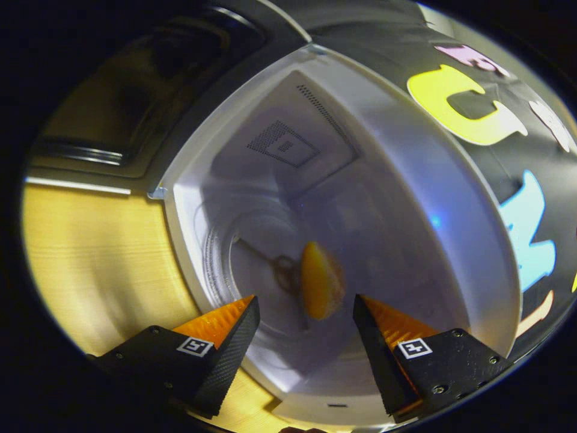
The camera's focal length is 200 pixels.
Q: Would you say the spot at (x=256, y=246) is behind the spot at (x=192, y=95), depth-wise, from the camera's view? (Y/N)
A: Y
Q: Which object lies further away from the lens, the spot at (x=211, y=338) or the spot at (x=207, y=255)? Answer in a sentence.
A: The spot at (x=207, y=255) lies farther out.
Q: distance camera the spot at (x=272, y=83)
I need it in cm. Tell me briefly.
A: 12.0 centimeters from the camera.
Q: What's the depth to the spot at (x=208, y=335) in cm? Tell me briefly.
A: Maybe 8.3 centimeters.
Q: I want to know how far the spot at (x=238, y=110) is from the camera. I need it in cm. Tell me briefly.
A: 13.7 centimeters.
